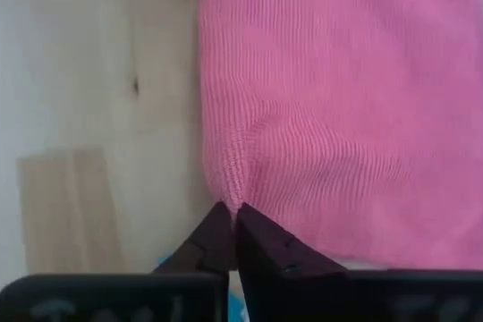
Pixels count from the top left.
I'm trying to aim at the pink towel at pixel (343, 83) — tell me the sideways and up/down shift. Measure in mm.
I'd say 54 millimeters right and 43 millimeters up.
